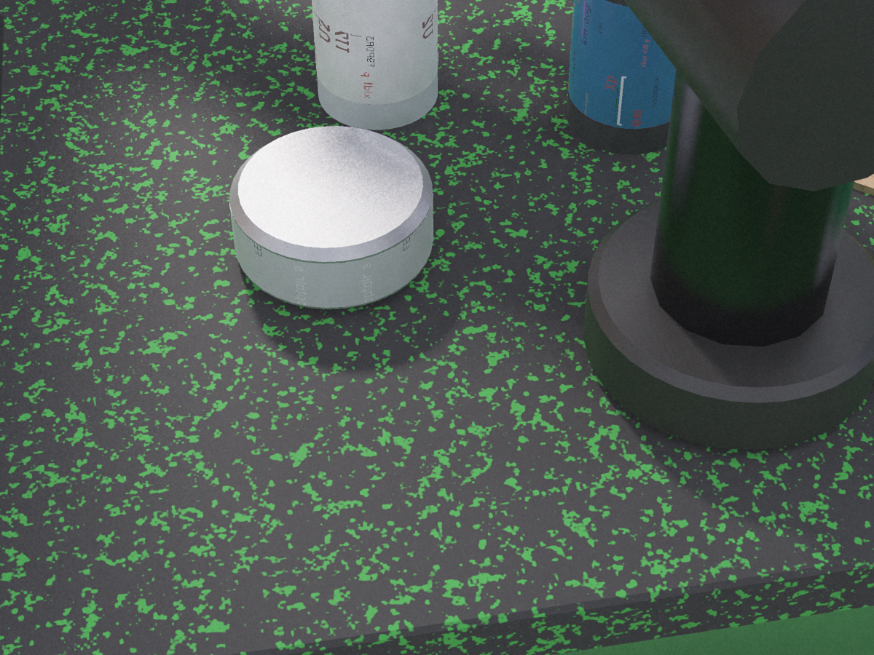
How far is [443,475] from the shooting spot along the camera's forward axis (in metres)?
0.63

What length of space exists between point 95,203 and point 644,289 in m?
0.25

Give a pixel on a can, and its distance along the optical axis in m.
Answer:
(332, 217), 0.675 m

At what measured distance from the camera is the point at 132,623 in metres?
0.58

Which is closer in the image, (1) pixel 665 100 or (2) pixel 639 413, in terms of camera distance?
(2) pixel 639 413

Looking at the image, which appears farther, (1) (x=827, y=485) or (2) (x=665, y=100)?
(2) (x=665, y=100)

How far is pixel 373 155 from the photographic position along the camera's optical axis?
703 millimetres

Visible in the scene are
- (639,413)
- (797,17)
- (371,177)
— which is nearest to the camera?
(797,17)

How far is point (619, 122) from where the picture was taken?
0.74m

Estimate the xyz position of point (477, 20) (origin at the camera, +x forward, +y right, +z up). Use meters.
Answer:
(0.829, 0.020, 0.154)

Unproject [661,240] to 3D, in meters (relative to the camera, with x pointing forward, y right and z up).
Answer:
(0.625, 0.085, 0.033)

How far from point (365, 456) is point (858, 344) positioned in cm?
19.2

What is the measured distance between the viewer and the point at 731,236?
0.59 m

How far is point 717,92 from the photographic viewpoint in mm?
521

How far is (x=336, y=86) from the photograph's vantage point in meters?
0.76

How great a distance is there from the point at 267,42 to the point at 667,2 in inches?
12.65

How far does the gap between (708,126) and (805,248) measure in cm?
6.3

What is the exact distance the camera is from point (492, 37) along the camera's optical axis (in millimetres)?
819
